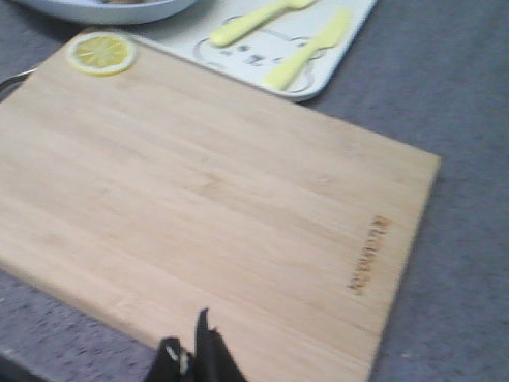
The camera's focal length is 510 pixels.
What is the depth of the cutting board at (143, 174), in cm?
37.0
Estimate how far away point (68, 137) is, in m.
0.384
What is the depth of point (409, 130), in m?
0.444
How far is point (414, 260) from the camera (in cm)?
35.9
